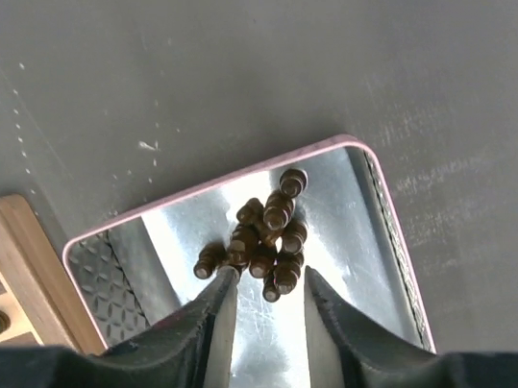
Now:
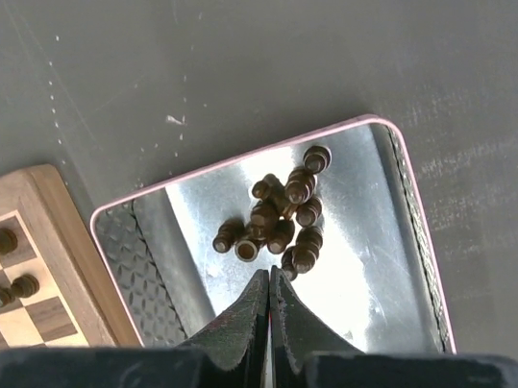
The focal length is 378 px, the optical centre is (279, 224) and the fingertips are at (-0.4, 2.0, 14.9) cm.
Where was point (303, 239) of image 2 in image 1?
[284, 258]
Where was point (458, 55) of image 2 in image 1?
[427, 74]
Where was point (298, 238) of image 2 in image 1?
[279, 258]
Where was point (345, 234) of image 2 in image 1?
[325, 254]
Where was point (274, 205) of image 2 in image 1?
[256, 230]
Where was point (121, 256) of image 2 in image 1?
[97, 287]
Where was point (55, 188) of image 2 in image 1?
[24, 220]
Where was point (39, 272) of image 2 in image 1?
[10, 307]
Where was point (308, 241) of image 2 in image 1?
[289, 260]
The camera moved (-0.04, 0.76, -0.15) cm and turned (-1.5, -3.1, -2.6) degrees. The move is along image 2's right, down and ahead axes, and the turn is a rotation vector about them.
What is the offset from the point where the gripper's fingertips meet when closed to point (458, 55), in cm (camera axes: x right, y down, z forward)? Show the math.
Match in image 1: (427, 74)
Lens distortion: small, but there's too little parallax to triangulate reliably
Estimated depth ≈ 19.9 cm
Right of the camera ≈ 9.6 cm
Down from the camera ≈ -9.0 cm
Offset = (right, down, depth) - fingertips = (9.6, -9.0, 19.9) - (-0.4, 2.0, 14.9) = (10.0, -11.0, 5.0) cm
Between the fingers? no
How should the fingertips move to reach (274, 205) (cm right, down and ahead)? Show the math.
Match in image 1: (256, 230)
Lens distortion: small, but there's too little parallax to triangulate reliably
Estimated depth ≈ 21.6 cm
Right of the camera = (x - centre x) · depth / focal length = (274 - 279) · 21.6 / 378 = -0.3 cm
Down from the camera = (y - centre y) · depth / focal length = (205 - 224) · 21.6 / 378 = -1.1 cm
Offset = (right, down, depth) - fingertips = (-0.3, -1.1, 21.6) - (-0.4, 2.0, 14.9) = (0.1, -3.1, 6.7) cm
Between the fingers? no
